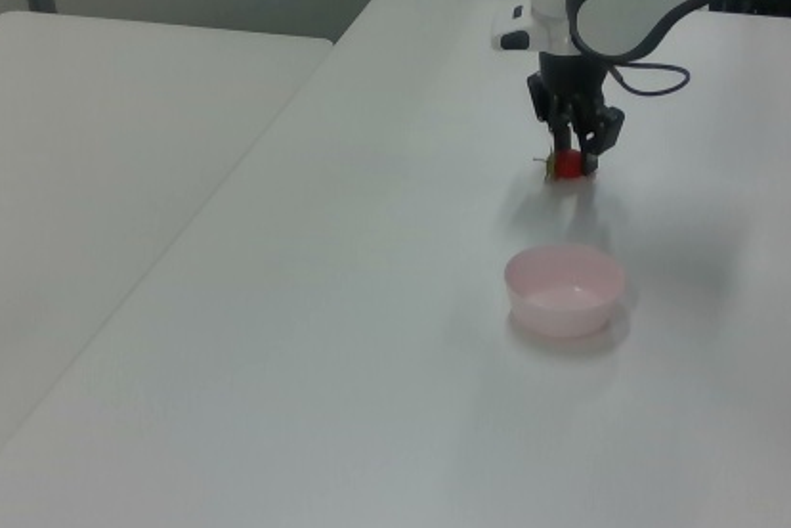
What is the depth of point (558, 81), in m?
1.289
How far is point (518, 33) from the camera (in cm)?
125.7
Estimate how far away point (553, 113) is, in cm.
136.5
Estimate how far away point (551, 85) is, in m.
1.301
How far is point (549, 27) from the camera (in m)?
1.238
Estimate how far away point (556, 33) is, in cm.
123.7
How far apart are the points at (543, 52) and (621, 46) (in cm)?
18.6
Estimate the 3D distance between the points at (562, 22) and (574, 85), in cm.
8.6
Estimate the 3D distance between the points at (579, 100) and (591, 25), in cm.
21.7
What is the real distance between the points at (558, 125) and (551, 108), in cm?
3.6
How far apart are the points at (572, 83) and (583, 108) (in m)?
0.044
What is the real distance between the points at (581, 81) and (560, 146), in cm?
14.2
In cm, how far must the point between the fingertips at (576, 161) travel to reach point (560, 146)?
2.6
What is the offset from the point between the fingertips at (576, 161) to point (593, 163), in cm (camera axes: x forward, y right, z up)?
-3.8, 1.2, -0.7
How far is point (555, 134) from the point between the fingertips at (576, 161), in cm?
4.3
